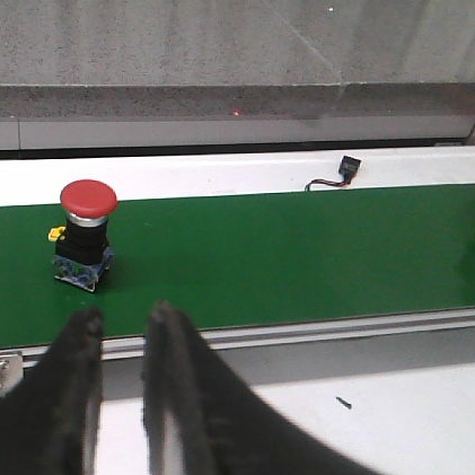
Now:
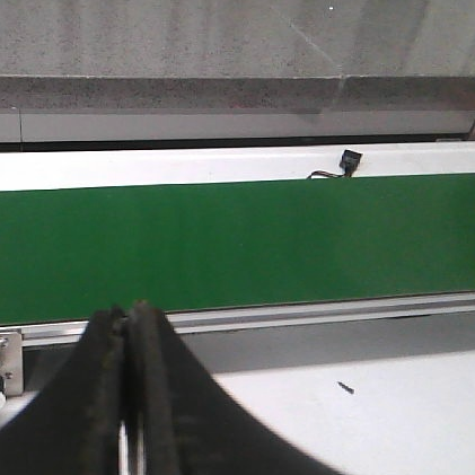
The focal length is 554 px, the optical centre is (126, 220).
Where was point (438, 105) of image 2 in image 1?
[437, 110]
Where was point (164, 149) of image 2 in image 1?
[162, 155]
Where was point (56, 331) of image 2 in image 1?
hidden
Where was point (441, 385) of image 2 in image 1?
[438, 400]
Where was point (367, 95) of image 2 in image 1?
[366, 101]
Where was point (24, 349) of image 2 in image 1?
[24, 370]
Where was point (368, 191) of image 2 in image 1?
[367, 203]
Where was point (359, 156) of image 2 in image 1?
[358, 162]
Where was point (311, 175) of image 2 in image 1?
[310, 183]
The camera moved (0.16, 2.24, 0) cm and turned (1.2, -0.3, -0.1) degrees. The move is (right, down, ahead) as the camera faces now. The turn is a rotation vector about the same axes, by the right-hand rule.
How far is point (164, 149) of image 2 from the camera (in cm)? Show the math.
In image 1: (162, 155)
Lens distortion: small
Corrected for the turn = (162, 155) rotated by (-1.2, 0.3, 0.1) degrees = (165, 167)
Parallax in y = 167 - 149 = 18 px
Pixels from centre = 167 - 220 = -53 px
Depth = (focal length × move down - pixels from centre × move ahead) / parallax = (554 × 2.24 - (-53) × 0) / 18 = (1240.96 - 0) / 18 = 1240.96 / 18 = 68.9 cm
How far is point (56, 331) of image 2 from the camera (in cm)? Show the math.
In image 1: hidden, so can't triangulate
Depth ≈ 36.9 cm
